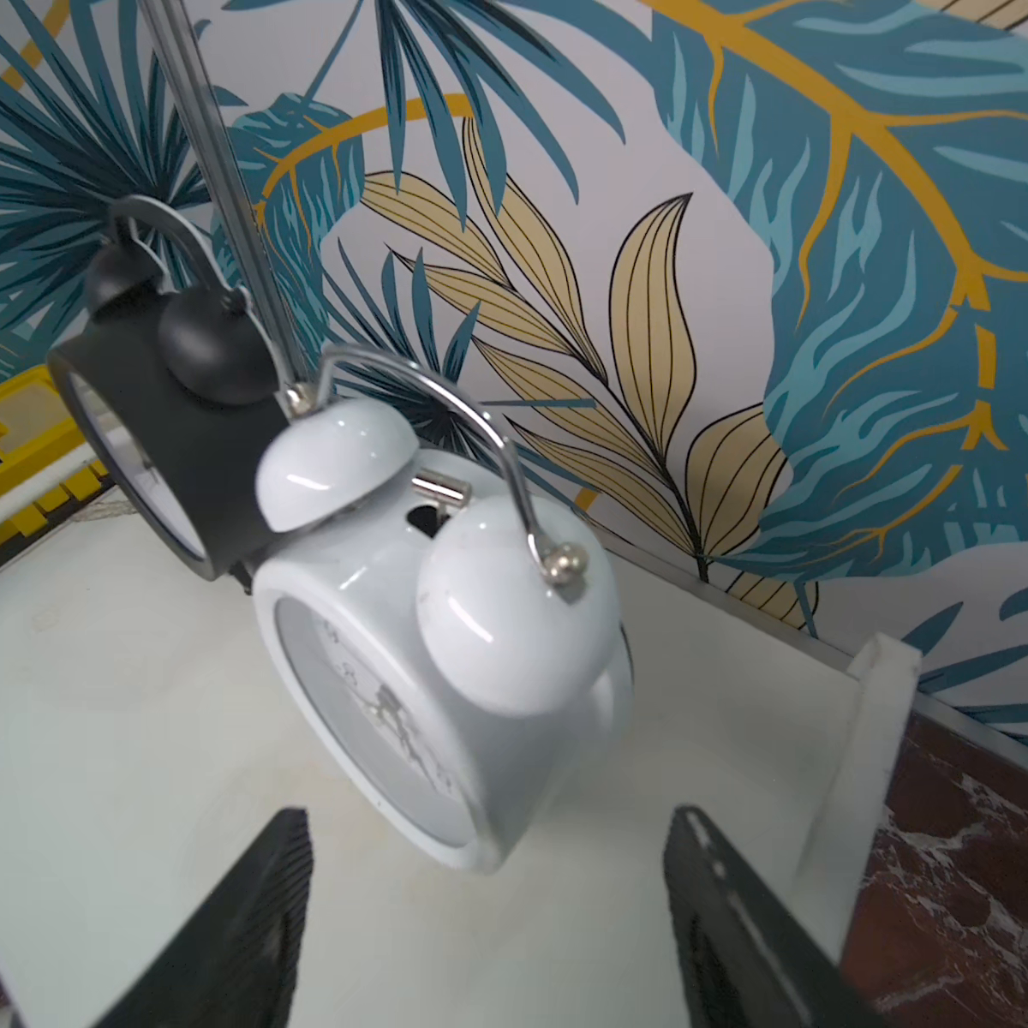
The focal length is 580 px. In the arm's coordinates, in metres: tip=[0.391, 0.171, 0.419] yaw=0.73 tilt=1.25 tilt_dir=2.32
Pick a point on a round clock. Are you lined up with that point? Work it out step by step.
Round clock: pixel (438, 594)
Going straight down, the gripper lands at: (497, 936)
Error right in the image ~ -0.007 m
Error up in the image ~ 0.027 m
Image right, in the arm's axes = (cos(yaw), sin(yaw)) = (cos(0.73), sin(0.73)) = (0.745, 0.667)
Image up, in the arm's axes = (-sin(yaw), cos(yaw)) = (-0.667, 0.745)
Move = error right * image right + error up * image up = -0.007 * (0.745, 0.667) + 0.027 * (-0.667, 0.745) = (-0.023, 0.015) m
Target = tip + move = (0.391, 0.171) + (-0.023, 0.015) = (0.368, 0.186) m
Length of the move = sqrt((-0.023)**2 + 0.015**2) = 0.027 m
Lined up (within 0.02 m)? 0.027 >= 0.02, so no
